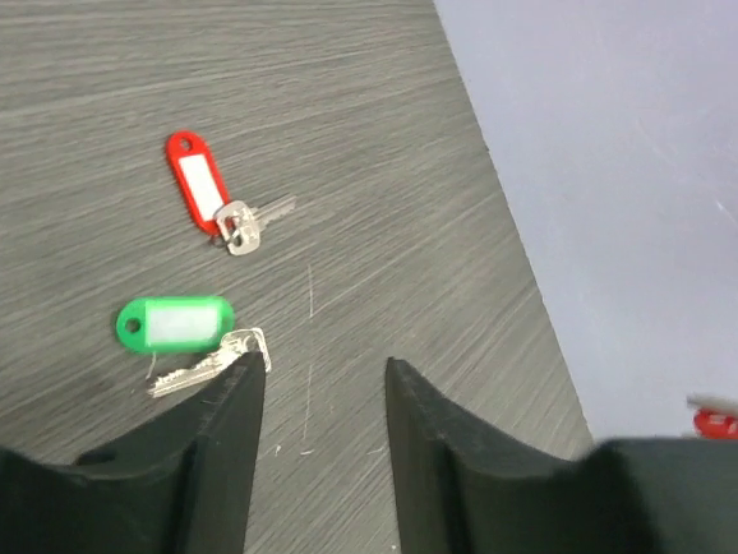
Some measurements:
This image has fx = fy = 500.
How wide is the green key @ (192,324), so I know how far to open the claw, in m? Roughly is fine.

0.02 m, roughly.

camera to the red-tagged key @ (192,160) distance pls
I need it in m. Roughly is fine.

It's roughly 0.22 m from the lens.

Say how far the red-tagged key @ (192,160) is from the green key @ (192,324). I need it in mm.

73 mm or so.

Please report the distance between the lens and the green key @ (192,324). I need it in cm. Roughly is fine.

Depth: 21 cm.

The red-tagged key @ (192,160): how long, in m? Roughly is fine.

Around 0.04 m long.

